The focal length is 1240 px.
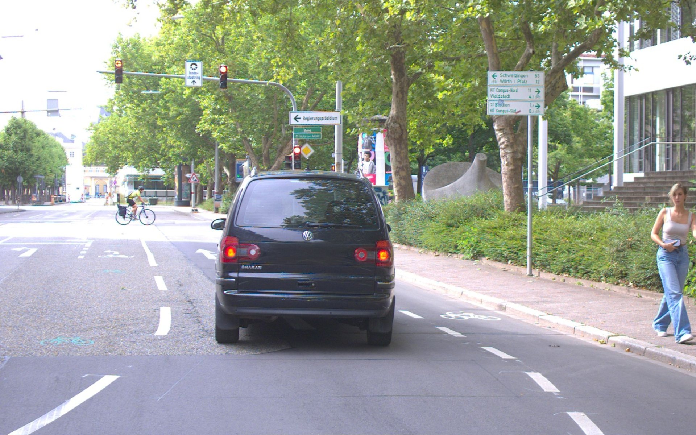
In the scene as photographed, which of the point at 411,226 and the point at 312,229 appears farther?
the point at 411,226

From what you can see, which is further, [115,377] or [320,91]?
[320,91]

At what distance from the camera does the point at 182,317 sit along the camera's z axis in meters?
14.8

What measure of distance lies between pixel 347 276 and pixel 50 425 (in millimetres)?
3973

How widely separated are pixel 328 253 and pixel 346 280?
0.30 metres

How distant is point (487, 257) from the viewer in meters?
25.3

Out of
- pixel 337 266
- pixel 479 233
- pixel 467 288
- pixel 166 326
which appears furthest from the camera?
pixel 479 233

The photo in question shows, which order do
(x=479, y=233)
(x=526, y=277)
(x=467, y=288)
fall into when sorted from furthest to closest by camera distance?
1. (x=479, y=233)
2. (x=526, y=277)
3. (x=467, y=288)

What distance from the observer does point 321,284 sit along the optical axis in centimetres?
1132

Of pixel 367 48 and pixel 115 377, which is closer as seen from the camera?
pixel 115 377

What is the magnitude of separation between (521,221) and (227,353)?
45.9 ft

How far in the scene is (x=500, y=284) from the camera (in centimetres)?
2016

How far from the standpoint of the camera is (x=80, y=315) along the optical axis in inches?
582

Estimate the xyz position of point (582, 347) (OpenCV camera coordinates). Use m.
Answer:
(2.48, 1.40, 13.03)

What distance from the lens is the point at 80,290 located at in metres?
18.2

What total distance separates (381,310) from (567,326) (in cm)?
428

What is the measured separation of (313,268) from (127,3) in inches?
958

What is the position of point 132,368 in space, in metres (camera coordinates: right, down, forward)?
(-1.80, 1.30, 10.47)

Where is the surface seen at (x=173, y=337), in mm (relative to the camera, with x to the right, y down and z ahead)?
(-1777, 1280, 12841)

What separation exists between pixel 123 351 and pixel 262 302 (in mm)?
1444

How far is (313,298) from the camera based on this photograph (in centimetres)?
1127

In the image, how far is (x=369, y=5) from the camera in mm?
36218

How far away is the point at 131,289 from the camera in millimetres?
18526
